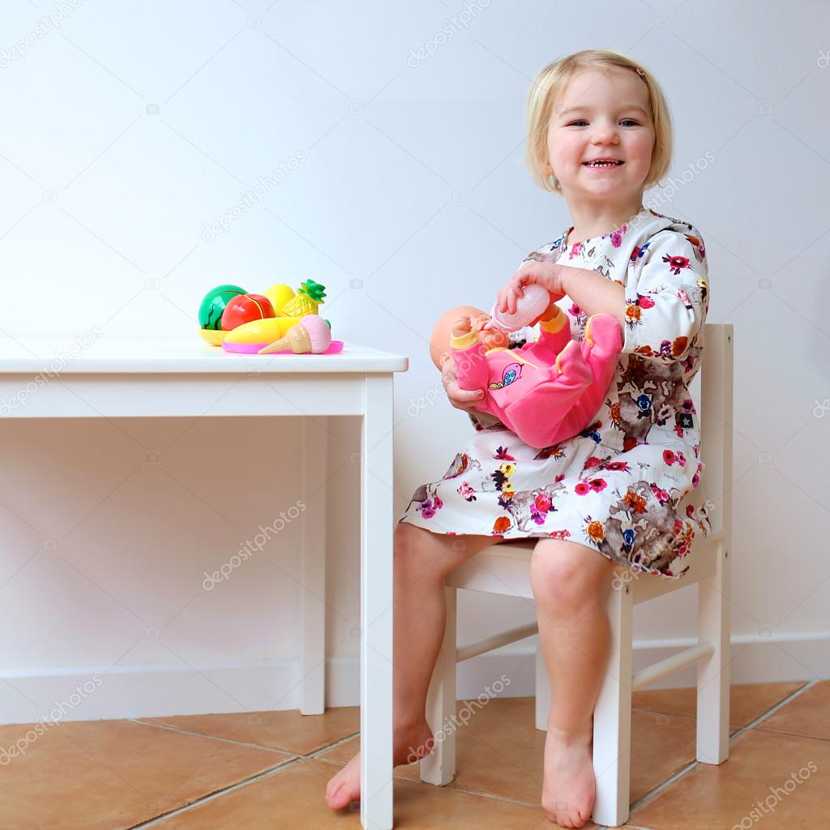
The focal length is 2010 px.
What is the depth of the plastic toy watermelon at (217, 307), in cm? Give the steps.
Endpoints: (232, 284), (201, 329)
True size ≈ 6.2 cm
Apparent size = √((232 - 201)² + (329 - 284)²) = 55 px
Depth = focal length · true size / apparent size = 2010 · 6.2 / 55 = 226.6 cm
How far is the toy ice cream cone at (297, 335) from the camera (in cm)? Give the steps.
Endpoints: (260, 350), (328, 349)
True size ≈ 7.2 cm
Apparent size = √((328 - 260)² + (350 - 349)²) = 68 px
Depth = focal length · true size / apparent size = 2010 · 7.2 / 68 = 212.8 cm
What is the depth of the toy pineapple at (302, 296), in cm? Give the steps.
Endpoints: (312, 279), (293, 317)
True size ≈ 4.7 cm
Apparent size = √((312 - 293)² + (317 - 279)²) = 42 px
Depth = focal length · true size / apparent size = 2010 · 4.7 / 42 = 224.9 cm
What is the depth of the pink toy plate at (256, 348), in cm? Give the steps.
Endpoints: (221, 347), (343, 347)
True size ≈ 13.0 cm
Apparent size = 343 - 221 = 122 px
Depth = focal length · true size / apparent size = 2010 · 13.0 / 122 = 214.2 cm
